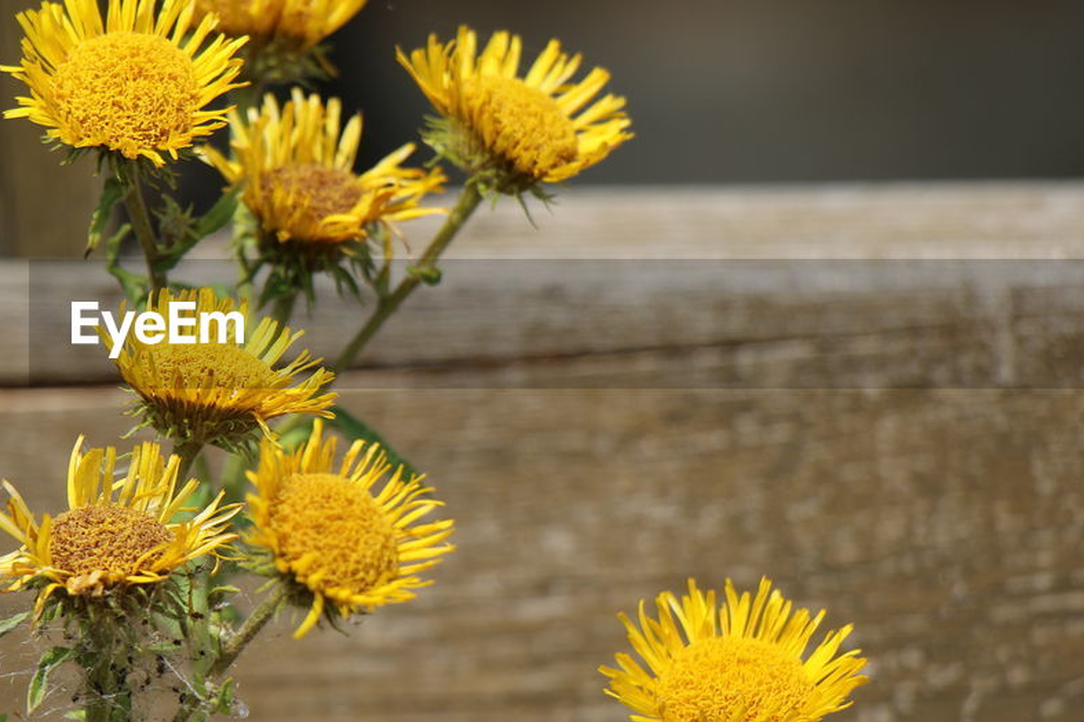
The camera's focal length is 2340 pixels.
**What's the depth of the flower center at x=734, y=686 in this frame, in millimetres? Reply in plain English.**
It's about 290 millimetres away.

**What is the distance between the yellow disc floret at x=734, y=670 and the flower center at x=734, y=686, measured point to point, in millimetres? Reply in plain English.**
Straight line: 3 millimetres.

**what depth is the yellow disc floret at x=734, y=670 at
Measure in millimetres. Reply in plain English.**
292 millimetres, roughly.

